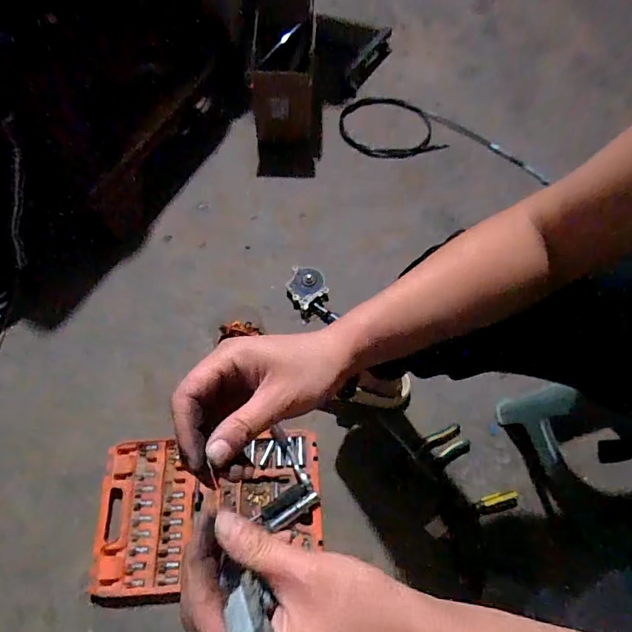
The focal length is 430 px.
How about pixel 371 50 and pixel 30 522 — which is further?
pixel 371 50

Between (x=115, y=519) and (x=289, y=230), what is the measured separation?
702 mm

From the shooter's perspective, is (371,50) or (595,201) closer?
(595,201)

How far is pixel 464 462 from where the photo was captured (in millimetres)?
824

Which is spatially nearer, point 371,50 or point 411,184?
point 411,184

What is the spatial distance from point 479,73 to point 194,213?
0.938 metres

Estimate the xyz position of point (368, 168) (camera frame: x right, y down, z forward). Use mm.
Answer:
(145, -406, 1179)

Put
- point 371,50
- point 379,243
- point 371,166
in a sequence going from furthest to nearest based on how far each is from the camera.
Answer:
point 371,50 → point 371,166 → point 379,243

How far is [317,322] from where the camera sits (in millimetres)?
956

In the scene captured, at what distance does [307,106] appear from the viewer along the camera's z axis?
1.162m

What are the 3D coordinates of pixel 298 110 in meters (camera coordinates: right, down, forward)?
(-0.048, -0.567, 1.178)

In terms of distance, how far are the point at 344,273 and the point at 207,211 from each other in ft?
1.169

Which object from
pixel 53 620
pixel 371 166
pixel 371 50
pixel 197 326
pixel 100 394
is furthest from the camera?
pixel 371 50

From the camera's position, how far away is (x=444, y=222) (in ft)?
3.587

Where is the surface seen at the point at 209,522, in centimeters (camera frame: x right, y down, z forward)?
(-5.7, 11.1, 23.0)

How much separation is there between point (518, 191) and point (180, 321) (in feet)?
2.989

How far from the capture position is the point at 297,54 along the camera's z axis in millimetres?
1106

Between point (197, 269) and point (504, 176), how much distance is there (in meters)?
0.842

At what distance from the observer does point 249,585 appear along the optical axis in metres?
0.212

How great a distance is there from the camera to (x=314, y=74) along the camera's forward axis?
1264 millimetres

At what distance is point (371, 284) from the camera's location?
0.986 meters

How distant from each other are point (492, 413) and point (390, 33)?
1.206 metres

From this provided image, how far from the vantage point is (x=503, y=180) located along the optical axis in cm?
114.3
